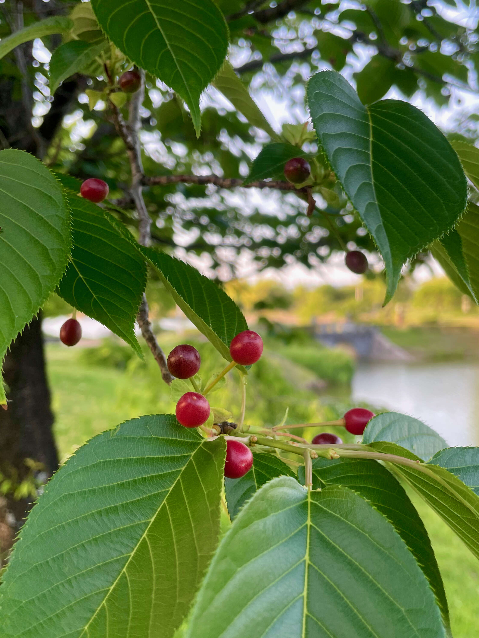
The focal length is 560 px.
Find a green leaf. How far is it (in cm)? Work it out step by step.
Position in the image: (389, 168)
Opposite edges: (326, 71), (434, 239)
Span in the image = √((434 − 326)² + (239 − 71)²) = 200 px
Physical span ≈ 5.6 cm
Depth = focal length × physical span / span in the image = 560 × 5.6 / 200 = 15.7 cm
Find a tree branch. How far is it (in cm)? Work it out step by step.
Position in the image: (140, 210)
Opposite edges: (140, 69), (168, 383)
Span in the image = √((168 − 140)² + (383 − 69)²) = 315 px
Physical span ≈ 13.7 cm
Depth = focal length × physical span / span in the image = 560 × 13.7 / 315 = 24.4 cm
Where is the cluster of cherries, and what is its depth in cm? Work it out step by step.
Position in the image: (200, 404)
Opposite edges: (195, 347), (225, 475)
Span in the image = √((225 − 195)² + (475 − 347)²) = 131 px
Physical span ≈ 3.8 cm
Depth = focal length × physical span / span in the image = 560 × 3.8 / 131 = 16.2 cm
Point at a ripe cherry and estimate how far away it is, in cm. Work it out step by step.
Position in the image: (238, 459)
Opposite edges: (237, 478), (238, 441)
Span in the image = √((238 − 237)² + (478 − 441)²) = 37 px
Physical span ≈ 1.0 cm
Depth = focal length × physical span / span in the image = 560 × 1.0 / 37 = 15.1 cm
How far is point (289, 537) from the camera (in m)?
0.13
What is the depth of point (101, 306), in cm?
17.7
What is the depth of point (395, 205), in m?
0.15
